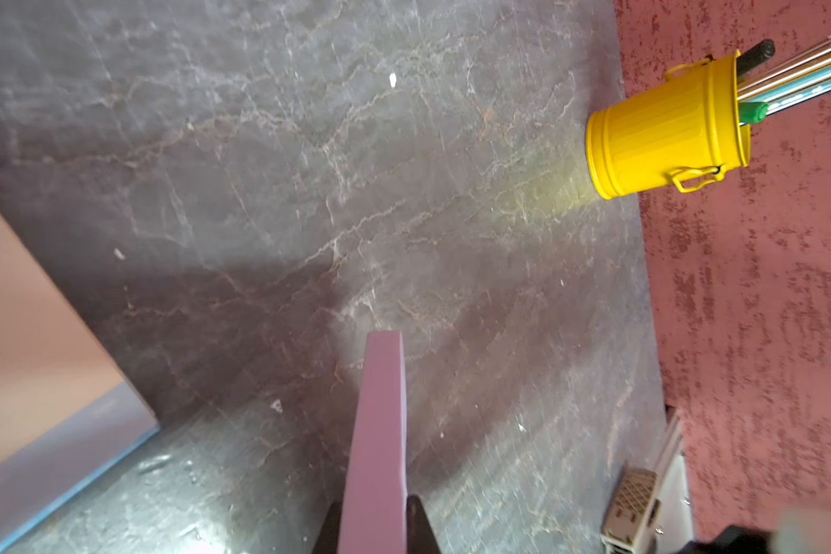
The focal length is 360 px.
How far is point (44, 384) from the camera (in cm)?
10.4
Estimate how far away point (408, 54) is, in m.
0.218
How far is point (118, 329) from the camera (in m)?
0.122
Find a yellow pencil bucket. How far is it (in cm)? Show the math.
Location: (670, 135)
Edges: (658, 86), (685, 192)
Size in the image = √((685 − 658)² + (192 − 86)²) = 109 px
Real size ≈ 10.5 cm
Depth = focal length × real size / size in the image = 360 × 10.5 / 109 = 34.7 cm
